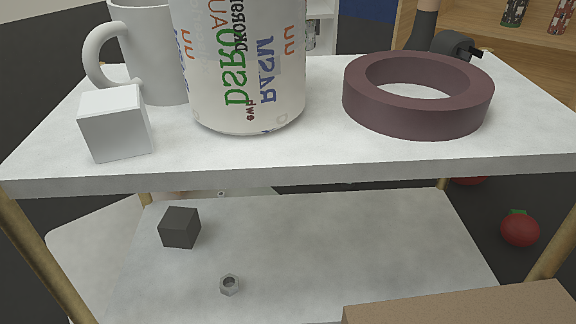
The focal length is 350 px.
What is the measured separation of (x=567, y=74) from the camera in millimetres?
1438

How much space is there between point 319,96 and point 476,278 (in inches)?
10.34

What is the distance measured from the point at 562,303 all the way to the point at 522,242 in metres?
0.139

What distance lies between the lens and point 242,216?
17.82 inches

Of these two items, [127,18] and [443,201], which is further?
[443,201]

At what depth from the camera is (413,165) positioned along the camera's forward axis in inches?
8.87

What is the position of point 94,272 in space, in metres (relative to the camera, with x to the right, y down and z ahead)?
(-0.224, 0.128, 0.408)

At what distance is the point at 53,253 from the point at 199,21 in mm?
383

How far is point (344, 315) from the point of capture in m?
0.285

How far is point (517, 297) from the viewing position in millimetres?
286

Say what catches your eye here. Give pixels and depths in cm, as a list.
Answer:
- charger (454,45): 31.3 cm
- ball (520,229): 40.7 cm
- cube (179,227): 39.3 cm

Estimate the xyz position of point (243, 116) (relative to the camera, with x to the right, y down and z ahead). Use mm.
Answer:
(-30, -30, 233)

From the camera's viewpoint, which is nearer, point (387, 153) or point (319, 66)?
point (387, 153)

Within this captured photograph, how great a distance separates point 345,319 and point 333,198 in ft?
0.684

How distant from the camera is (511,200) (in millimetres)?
491

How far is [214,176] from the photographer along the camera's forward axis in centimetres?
22.2

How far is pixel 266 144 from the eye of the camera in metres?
0.240
